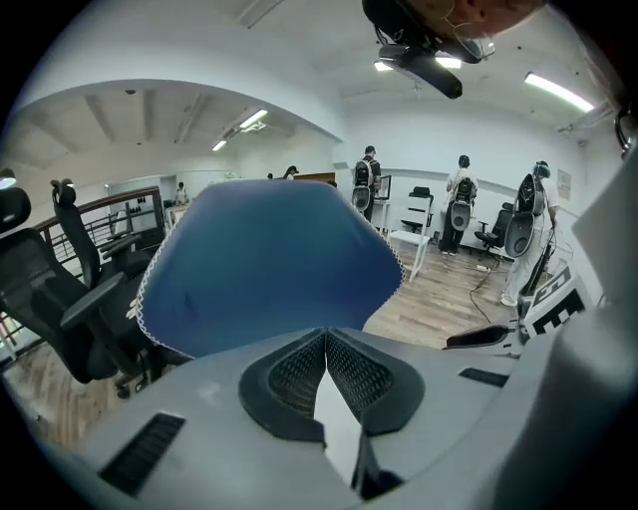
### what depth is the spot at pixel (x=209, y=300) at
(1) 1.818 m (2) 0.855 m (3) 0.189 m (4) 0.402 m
(3) 0.189 m

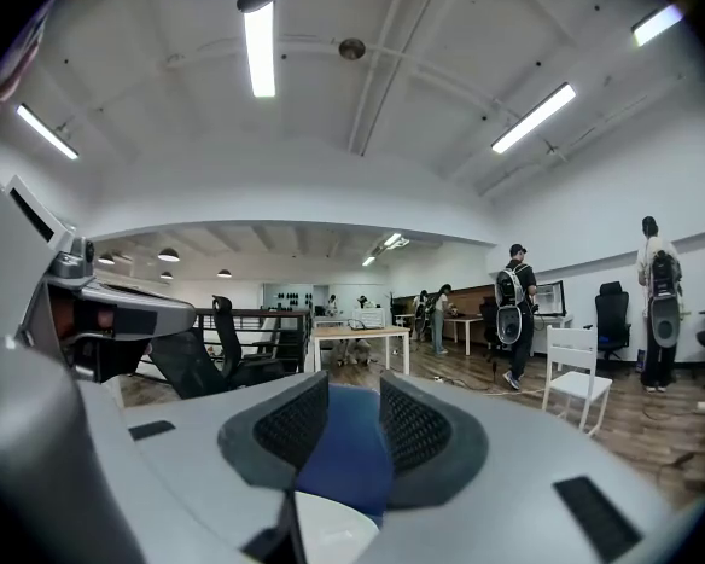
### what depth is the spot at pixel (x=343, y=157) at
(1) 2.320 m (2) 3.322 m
(1) 2.320 m

